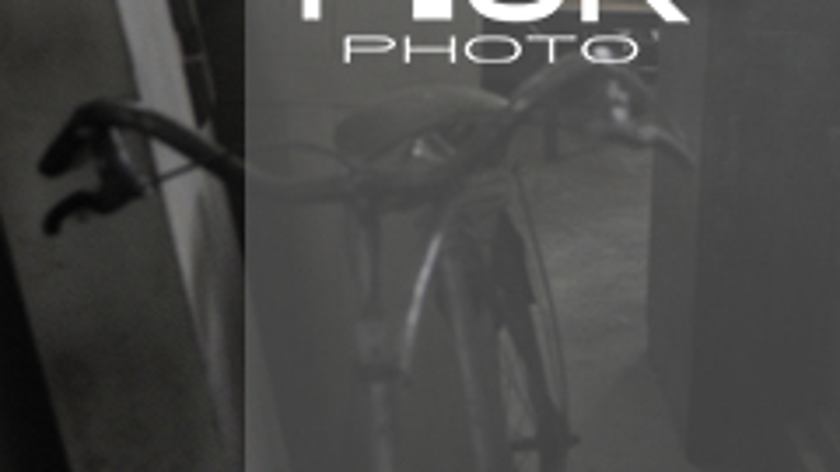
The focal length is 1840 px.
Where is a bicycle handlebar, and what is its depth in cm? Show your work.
Position in the image: (327, 187)
Edges: (47, 173), (663, 131)
Size in pixels = sqrt((663 - 47)^2 + (173 - 131)^2) = 617 px
True size: about 56.4 cm
Depth = focal length * true size / size in pixels = 1840 * 56.4 / 617 = 168.2 cm
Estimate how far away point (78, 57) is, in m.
1.74
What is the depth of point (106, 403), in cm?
177.3
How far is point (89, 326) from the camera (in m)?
1.76
